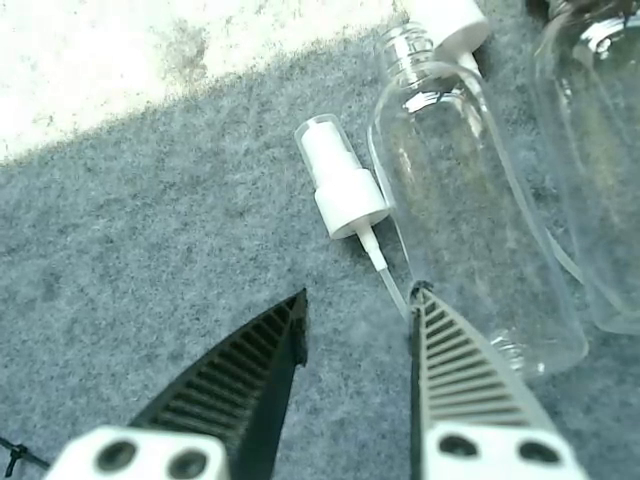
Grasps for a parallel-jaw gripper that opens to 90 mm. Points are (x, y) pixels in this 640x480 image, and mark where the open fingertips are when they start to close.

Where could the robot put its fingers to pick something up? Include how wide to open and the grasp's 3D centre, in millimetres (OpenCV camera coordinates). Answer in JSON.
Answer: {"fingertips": [[296, 220], [408, 170]], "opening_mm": 45, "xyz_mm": [11, -16, 165]}

